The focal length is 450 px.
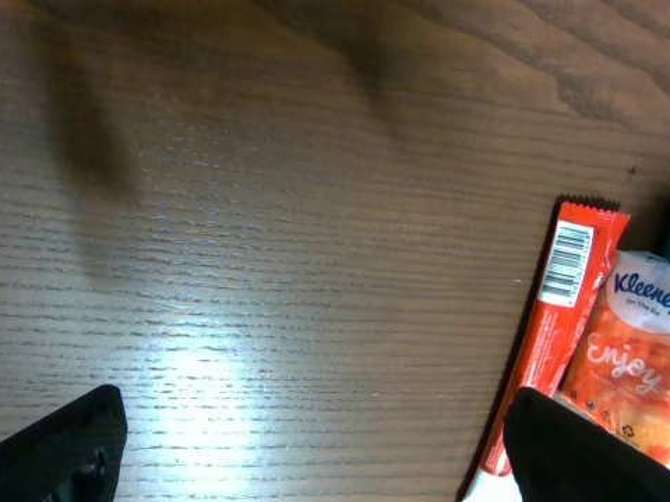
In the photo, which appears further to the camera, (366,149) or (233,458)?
(233,458)

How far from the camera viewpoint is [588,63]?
16.8cm

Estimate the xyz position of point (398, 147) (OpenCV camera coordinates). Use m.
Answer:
(0.021, -0.035, 0.155)

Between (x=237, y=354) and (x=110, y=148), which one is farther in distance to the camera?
(x=237, y=354)

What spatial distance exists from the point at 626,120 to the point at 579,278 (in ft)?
0.21

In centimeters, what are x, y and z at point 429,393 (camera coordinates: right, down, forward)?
(3.9, 6.0, 19.3)

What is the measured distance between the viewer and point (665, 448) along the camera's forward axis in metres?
0.17

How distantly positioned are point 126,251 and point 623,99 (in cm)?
18.9

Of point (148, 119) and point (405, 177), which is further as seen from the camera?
point (405, 177)

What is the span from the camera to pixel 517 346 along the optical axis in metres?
0.20

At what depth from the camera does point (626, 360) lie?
0.604ft

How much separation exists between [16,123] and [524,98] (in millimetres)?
162

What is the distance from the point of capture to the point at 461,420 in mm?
203

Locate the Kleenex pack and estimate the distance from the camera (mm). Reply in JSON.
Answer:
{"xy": [658, 364], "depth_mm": 174}

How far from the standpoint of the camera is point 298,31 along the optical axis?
134 millimetres

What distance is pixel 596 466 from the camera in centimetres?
6.8

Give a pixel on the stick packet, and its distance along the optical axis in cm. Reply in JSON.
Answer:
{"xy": [560, 321], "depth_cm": 18.9}

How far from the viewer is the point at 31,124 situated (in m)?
0.12

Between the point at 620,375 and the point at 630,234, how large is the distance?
60mm
